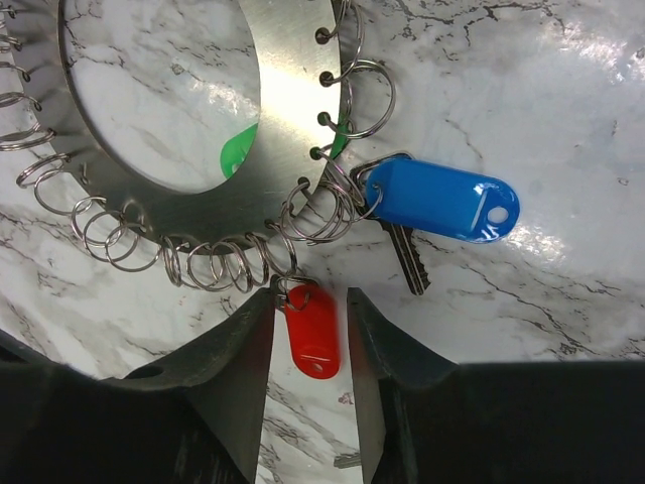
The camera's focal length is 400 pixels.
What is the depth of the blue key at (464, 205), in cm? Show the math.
True size ≈ 4.8 cm
Edge pixels: (368, 181), (516, 219)
Size in pixels = √((516 - 368)² + (219 - 181)²) = 153 px
Distance from the camera = focal length × true size / size in pixels = 400 × 4.8 / 153 = 12.5 cm
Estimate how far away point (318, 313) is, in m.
0.162
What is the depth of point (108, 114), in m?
0.158
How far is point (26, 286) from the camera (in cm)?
22.9
